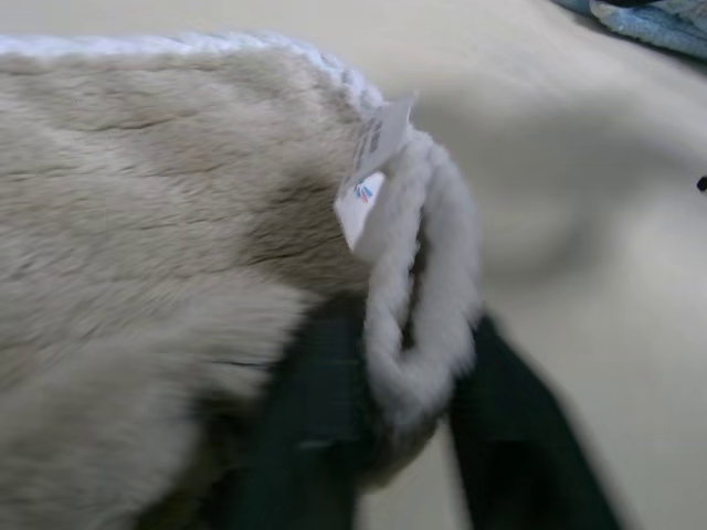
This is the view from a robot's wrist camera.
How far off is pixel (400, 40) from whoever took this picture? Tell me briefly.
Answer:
Maybe 0.219 m.
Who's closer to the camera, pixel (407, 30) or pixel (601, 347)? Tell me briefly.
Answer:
The nearer one is pixel (601, 347).
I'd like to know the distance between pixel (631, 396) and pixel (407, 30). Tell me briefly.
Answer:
0.200 m
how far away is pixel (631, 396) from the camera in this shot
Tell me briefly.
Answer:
Roughly 0.131 m from the viewpoint.
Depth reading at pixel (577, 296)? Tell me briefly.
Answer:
About 0.149 m from the camera.
